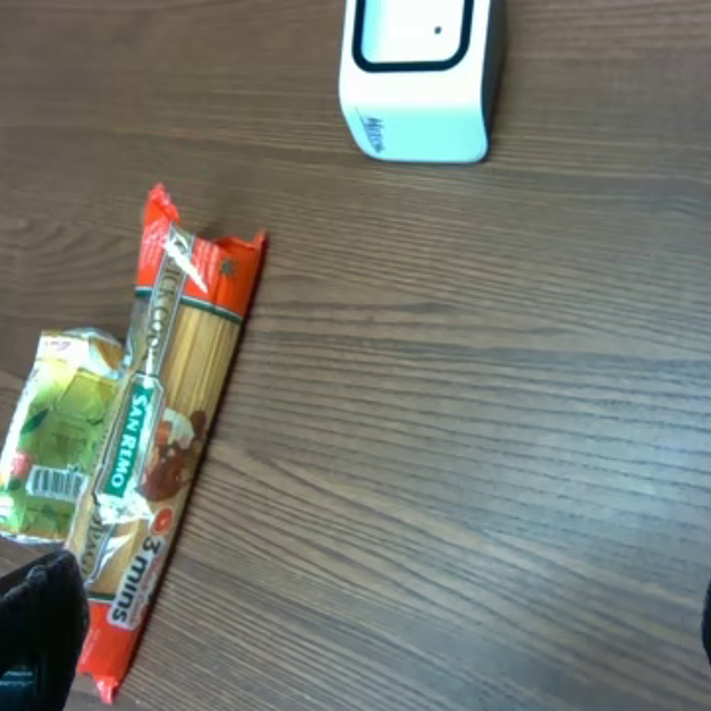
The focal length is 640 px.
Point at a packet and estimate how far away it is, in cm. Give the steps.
Position in the image: (56, 433)
Endpoints: (15, 540), (94, 331)
Size in the image = √((94 - 15)² + (540 - 331)²) = 223 px
Actual size ≈ 13.4 cm
Depth = focal length × actual size / size in the image = 640 × 13.4 / 223 = 38.5 cm
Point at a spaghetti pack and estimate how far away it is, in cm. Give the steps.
Position in the image: (141, 433)
Endpoints: (20, 404), (197, 466)
Size in the image = √((197 - 20)² + (466 - 404)²) = 188 px
Actual size ≈ 11.6 cm
Depth = focal length × actual size / size in the image = 640 × 11.6 / 188 = 39.5 cm
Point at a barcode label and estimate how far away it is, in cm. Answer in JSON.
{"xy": [52, 482], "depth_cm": 39.5}
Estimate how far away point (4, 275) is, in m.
0.521
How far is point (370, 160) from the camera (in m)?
0.440
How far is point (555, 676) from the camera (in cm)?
31.8
